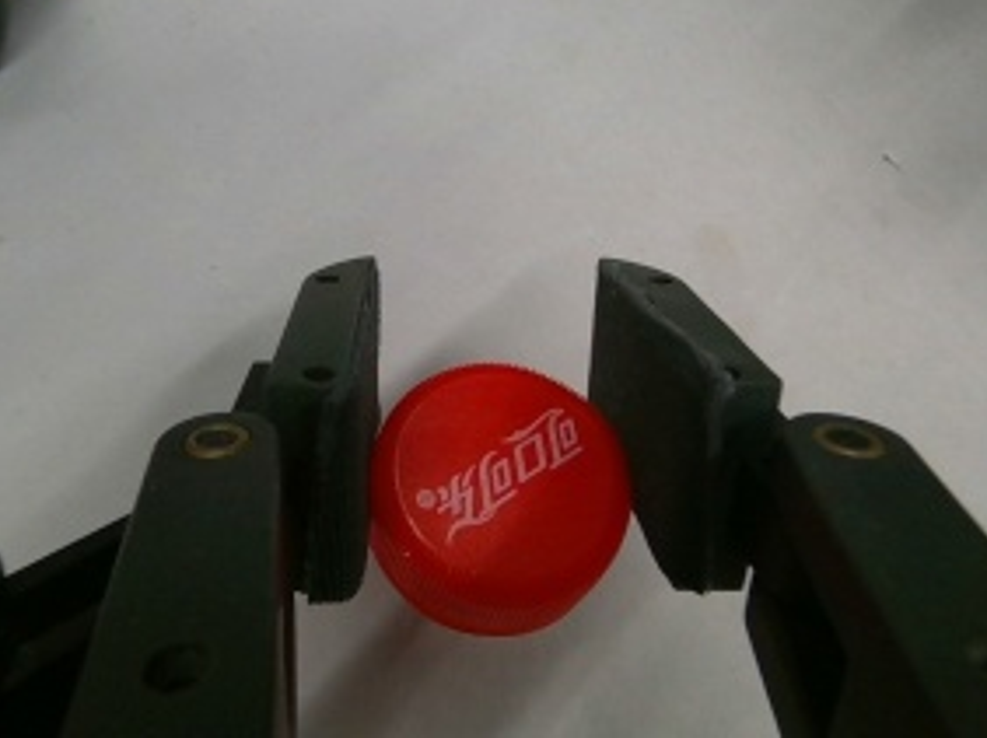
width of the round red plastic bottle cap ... 30 millimeters
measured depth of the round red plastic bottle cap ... 86 millimeters
